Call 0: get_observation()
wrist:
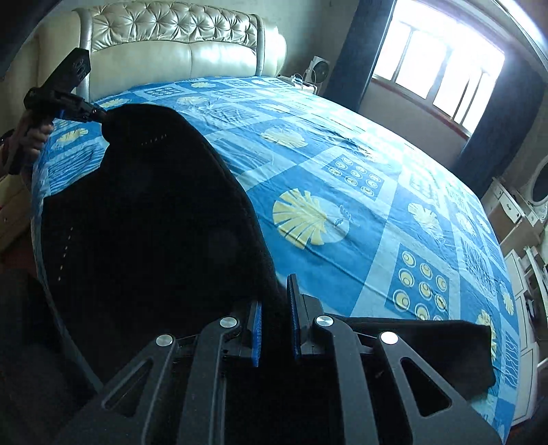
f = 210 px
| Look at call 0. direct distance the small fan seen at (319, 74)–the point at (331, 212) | 268.8 cm. |
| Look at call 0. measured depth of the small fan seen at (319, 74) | 210.2 cm. |
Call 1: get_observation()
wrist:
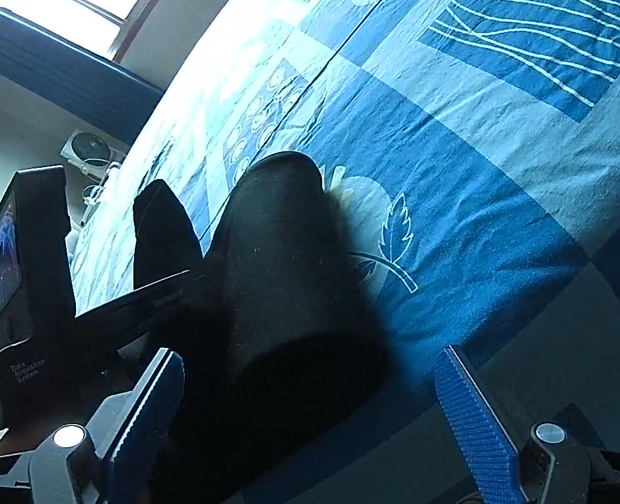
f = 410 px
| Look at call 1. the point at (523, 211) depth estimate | 15.1 cm. |
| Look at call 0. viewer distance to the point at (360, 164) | 51.5 cm. |
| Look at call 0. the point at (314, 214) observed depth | 32.3 cm. |
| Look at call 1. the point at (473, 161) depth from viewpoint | 18.3 cm. |
